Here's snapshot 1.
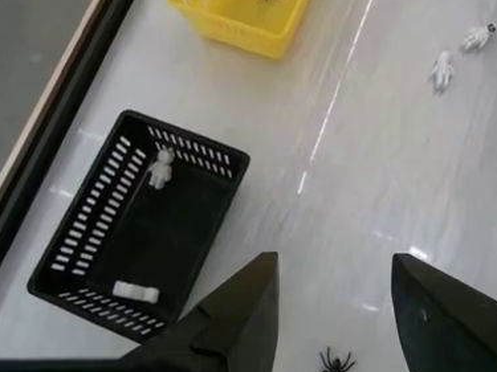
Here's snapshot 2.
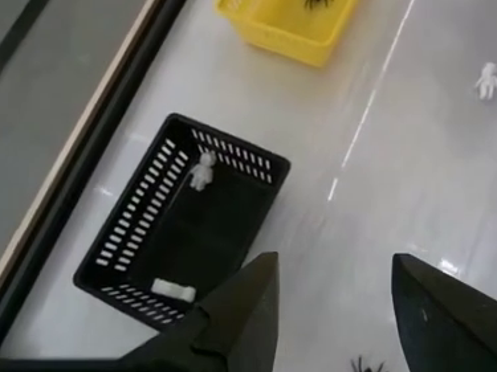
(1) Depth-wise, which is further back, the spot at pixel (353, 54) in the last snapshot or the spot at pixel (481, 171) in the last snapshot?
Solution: The spot at pixel (353, 54) in the last snapshot.
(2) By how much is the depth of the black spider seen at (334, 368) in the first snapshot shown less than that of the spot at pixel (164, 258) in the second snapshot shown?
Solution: 5.3 cm.
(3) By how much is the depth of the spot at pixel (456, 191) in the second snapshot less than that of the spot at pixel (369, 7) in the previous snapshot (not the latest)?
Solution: 6.5 cm.
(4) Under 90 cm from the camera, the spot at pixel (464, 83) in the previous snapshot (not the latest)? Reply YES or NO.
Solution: YES.
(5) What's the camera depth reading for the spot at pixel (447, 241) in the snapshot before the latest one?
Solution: 34.3 cm.
